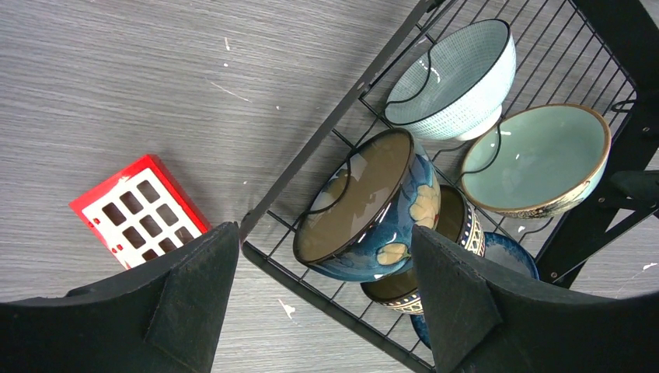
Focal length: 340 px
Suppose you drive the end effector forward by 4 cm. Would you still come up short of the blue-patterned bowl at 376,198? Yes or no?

Yes.

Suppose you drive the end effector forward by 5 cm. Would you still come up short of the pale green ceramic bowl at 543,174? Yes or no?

Yes.

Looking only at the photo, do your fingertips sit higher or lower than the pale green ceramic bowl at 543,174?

Lower.

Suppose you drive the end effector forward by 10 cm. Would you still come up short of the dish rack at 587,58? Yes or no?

Yes.

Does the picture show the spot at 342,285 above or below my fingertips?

Below.

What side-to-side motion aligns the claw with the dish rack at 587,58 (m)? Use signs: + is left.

-0.308

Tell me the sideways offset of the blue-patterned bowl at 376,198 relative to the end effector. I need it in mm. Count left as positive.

-33

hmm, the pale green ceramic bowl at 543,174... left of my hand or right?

right

